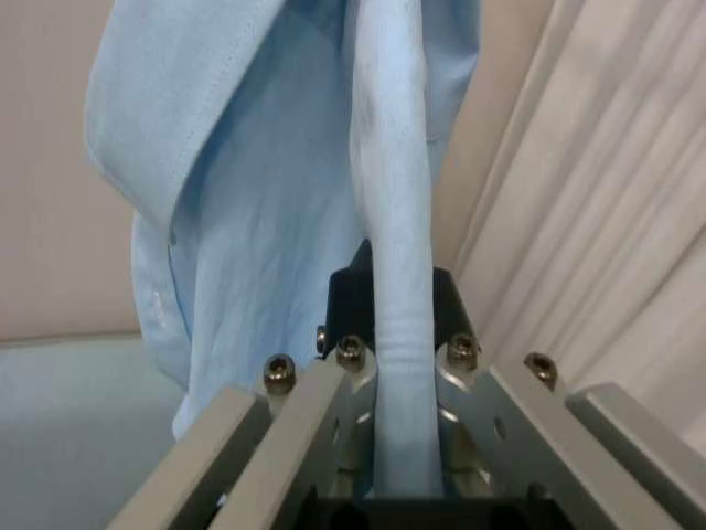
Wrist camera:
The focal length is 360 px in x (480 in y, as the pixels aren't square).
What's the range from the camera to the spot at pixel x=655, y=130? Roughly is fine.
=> 0.48 m
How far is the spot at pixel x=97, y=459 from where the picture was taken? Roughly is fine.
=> 0.61 m
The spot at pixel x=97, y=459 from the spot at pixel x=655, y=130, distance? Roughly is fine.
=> 0.94 m
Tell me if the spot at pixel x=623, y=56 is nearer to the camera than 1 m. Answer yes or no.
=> yes
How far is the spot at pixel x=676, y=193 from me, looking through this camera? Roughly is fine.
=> 0.47 m
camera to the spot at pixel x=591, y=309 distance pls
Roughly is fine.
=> 0.56 m
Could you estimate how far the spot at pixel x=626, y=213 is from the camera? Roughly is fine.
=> 0.51 m
